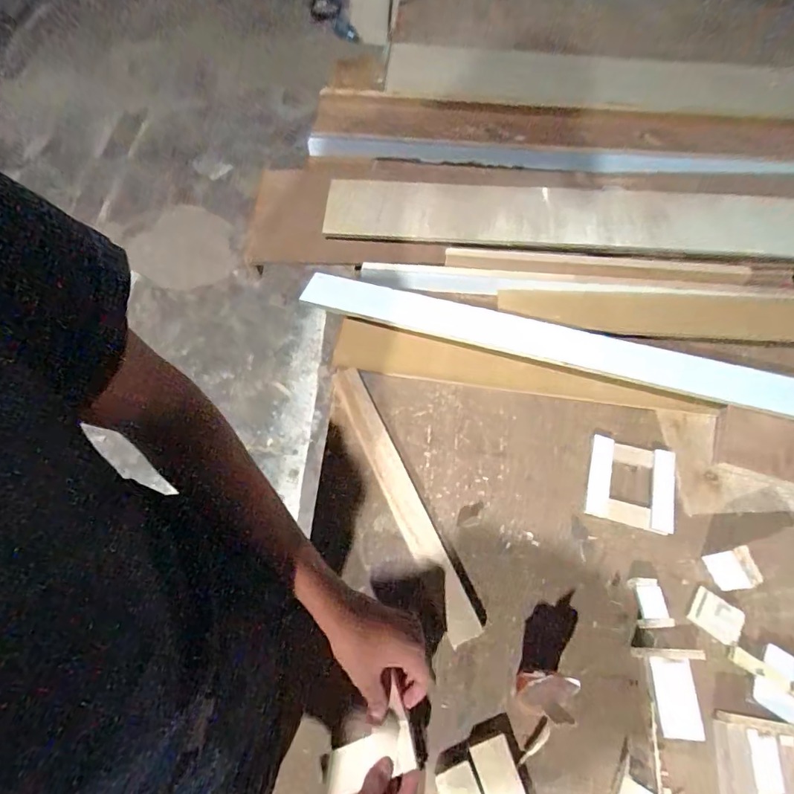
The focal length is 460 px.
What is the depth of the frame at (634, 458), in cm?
63.3
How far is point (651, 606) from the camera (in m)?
0.555
